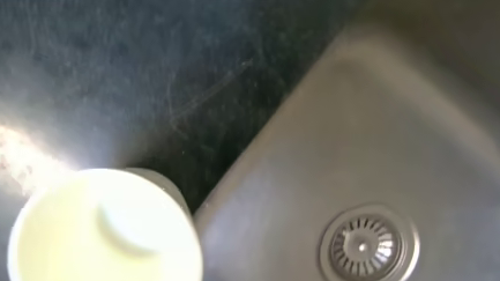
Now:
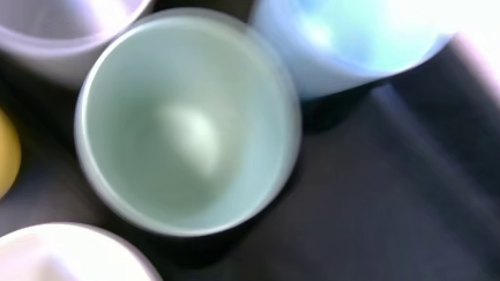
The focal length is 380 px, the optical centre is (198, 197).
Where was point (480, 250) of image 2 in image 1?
out of view
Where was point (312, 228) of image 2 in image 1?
out of view
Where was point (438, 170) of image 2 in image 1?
out of view
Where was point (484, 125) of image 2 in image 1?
out of view
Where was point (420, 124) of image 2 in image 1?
out of view
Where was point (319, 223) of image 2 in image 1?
out of view
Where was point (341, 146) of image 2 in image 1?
out of view
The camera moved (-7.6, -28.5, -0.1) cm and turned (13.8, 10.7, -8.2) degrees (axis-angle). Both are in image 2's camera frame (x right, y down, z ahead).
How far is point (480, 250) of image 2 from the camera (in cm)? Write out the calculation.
Match in image 1: out of view, so can't triangulate
Estimated depth ≈ 25.9 cm
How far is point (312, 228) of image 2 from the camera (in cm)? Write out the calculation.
Match in image 1: out of view, so can't triangulate
Estimated depth ≈ 23.9 cm
